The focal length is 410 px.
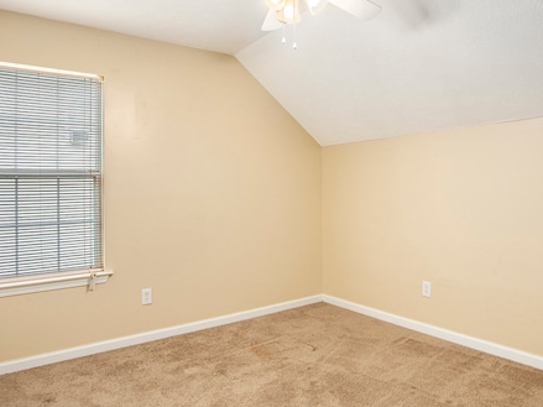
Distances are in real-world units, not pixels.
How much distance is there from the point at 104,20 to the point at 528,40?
267 cm

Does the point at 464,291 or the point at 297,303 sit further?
the point at 297,303

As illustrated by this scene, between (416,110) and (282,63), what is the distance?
3.77 ft

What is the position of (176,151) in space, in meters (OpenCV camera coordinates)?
(-0.78, -0.43, 3.41)

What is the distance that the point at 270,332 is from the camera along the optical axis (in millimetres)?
3471

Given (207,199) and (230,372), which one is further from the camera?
(207,199)

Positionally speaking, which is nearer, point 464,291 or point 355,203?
point 464,291

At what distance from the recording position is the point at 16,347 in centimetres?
282

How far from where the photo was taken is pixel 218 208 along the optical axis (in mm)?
3647

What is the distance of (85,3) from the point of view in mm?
2611

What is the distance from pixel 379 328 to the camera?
3519 mm

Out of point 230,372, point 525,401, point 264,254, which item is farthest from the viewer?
point 264,254

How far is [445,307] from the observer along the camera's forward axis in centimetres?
326

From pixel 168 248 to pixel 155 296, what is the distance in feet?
1.28

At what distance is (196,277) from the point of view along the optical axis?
3.54 metres

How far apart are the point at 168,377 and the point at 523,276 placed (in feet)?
8.02

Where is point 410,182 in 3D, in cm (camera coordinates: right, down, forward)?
(118, -18, 349)

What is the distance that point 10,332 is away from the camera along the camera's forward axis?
2.80 m

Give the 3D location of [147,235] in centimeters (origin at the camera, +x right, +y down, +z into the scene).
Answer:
(-97, 25, 329)

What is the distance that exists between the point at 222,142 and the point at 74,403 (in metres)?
2.18

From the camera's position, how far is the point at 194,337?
3.39 meters

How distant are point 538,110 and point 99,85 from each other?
3.03 metres

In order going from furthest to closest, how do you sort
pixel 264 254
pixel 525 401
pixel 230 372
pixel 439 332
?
1. pixel 264 254
2. pixel 439 332
3. pixel 230 372
4. pixel 525 401
